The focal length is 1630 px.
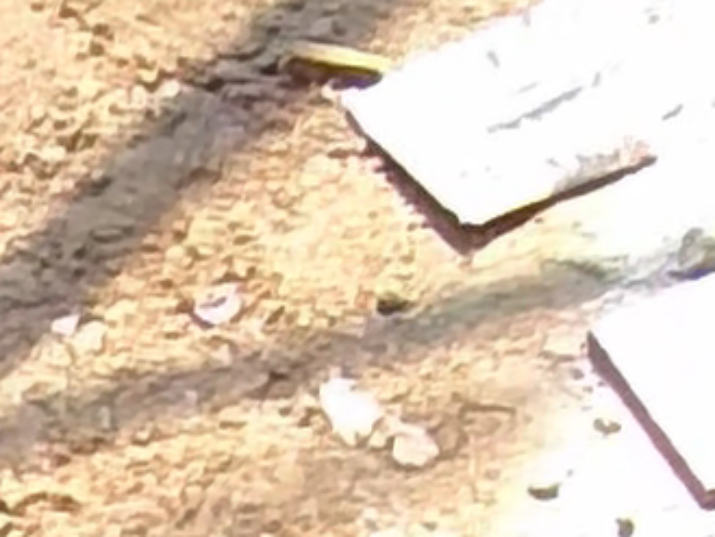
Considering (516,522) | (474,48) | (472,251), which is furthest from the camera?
(474,48)

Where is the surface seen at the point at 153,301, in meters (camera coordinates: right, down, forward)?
(-0.073, 0.012, 0.582)

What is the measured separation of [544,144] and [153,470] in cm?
19.3

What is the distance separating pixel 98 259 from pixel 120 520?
4.65 inches

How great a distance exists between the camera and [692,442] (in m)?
0.508

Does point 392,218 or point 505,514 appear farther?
point 392,218

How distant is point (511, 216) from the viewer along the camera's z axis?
58.9 cm

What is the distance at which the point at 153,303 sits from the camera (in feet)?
1.905

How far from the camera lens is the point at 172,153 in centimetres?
63.0

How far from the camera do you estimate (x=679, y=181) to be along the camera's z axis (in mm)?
599

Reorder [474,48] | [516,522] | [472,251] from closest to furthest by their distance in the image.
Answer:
[516,522], [472,251], [474,48]

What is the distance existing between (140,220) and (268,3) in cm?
12.4

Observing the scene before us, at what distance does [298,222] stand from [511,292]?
86 mm

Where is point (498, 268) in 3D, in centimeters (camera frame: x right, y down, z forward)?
(5.0, 0.0, 57.5)

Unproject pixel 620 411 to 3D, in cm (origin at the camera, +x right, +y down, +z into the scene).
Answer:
(8.5, 4.6, 53.0)

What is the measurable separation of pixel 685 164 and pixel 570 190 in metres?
0.045

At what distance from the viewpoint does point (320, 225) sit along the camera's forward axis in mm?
599

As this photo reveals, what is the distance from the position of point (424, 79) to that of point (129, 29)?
0.130m

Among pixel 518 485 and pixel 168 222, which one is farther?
pixel 168 222

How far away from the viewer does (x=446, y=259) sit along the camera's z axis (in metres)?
0.582

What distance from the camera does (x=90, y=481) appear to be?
53.2 cm

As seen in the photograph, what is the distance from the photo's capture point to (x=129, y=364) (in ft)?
1.852
